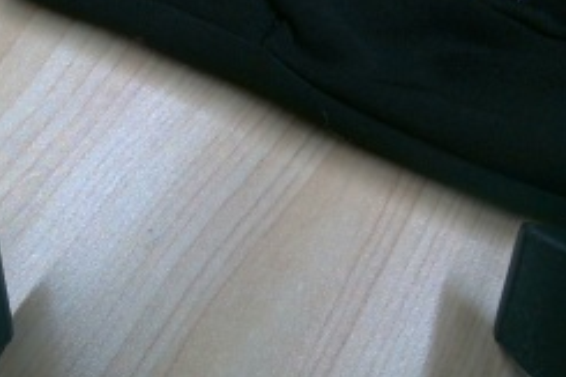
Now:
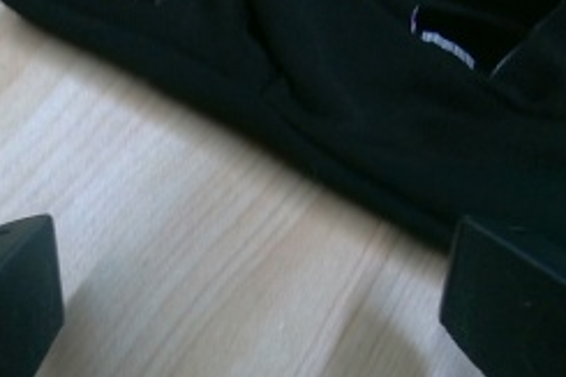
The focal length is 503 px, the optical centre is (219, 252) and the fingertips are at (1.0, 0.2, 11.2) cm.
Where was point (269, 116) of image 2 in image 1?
[275, 66]
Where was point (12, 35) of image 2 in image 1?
[2, 10]
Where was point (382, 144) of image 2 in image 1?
[400, 84]
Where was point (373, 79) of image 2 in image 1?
[386, 17]
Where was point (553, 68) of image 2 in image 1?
out of view
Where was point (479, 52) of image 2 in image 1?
out of view
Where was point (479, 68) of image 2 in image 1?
out of view
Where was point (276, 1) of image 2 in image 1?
out of view
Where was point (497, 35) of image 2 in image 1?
out of view
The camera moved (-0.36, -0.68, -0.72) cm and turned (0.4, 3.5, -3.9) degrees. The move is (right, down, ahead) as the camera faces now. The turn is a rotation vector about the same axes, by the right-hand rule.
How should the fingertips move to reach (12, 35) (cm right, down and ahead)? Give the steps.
Same point in image 1: (2, 10)
Lens distortion: small
Without the rotation = (2, 10) rotated by (-0.4, -3.5, 3.9) degrees = (-17, -8)
Shift in y = -8 - 35 = -43 px
Pixels from centre = -8 - 252 = -260 px
Depth = (focal length × move down - pixels from centre × move ahead) / shift = (503 × (-0.68) - (-260) × (-0.72)) / (-43) = (-342.04 - 187.2) / (-43) = -529.24 / (-43) = 12.3 cm
Right of the camera = (x - centre x) × depth / focal length = (12 - 219) × 12.3 / 503 = -5.1 cm
Down from the camera = (y - centre y) × depth / focal length = (35 - 252) × 12.3 / 503 = -5.3 cm
Offset = (right, down, depth) - fingertips = (-5.1, -5.3, 12.3) - (1.0, 0.2, 11.2) = (-6.1, -5.5, 1.1) cm
Would closing now pinch that exact spot? no
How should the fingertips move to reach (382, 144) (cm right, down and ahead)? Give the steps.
Same point in image 1: (400, 84)
Lens distortion: small
Without the rotation = (400, 84) rotated by (-0.4, -3.5, 3.9) degrees = (376, 103)
Shift in y = 103 - 144 = -41 px
Pixels from centre = 103 - 252 = -149 px
Depth = (focal length × move down - pixels from centre × move ahead) / shift = (503 × (-0.68) - (-149) × (-0.72)) / (-41) = (-342.04 - 107.28) / (-41) = -449.32 / (-41) = 11.0 cm
Right of the camera = (x - centre x) × depth / focal length = (382 - 219) × 11.0 / 503 = 3.6 cm
Down from the camera = (y - centre y) × depth / focal length = (144 - 252) × 11.0 / 503 = -2.4 cm
Offset = (right, down, depth) - fingertips = (3.6, -2.4, 11.0) - (1.0, 0.2, 11.2) = (2.6, -2.6, -0.2) cm
Would closing now pinch that exact spot? no
